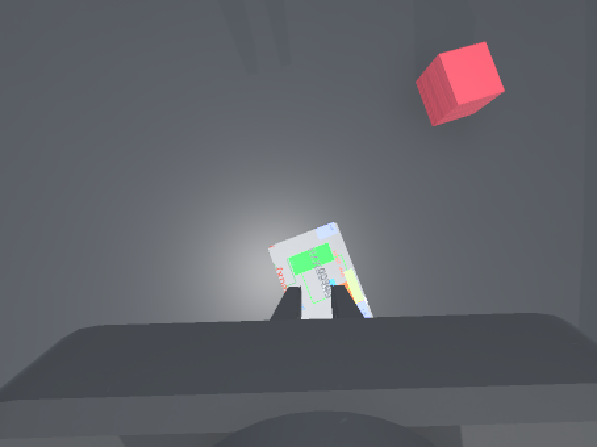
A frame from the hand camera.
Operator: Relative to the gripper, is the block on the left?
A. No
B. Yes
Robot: A
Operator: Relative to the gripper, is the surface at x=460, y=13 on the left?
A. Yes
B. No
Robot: B
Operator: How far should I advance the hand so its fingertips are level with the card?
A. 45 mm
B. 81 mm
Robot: B
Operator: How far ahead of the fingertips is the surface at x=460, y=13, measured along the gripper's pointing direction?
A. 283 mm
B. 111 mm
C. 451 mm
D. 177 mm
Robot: D
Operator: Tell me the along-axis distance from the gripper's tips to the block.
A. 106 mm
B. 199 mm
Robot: A
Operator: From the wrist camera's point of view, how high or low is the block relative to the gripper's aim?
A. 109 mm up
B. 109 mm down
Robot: A
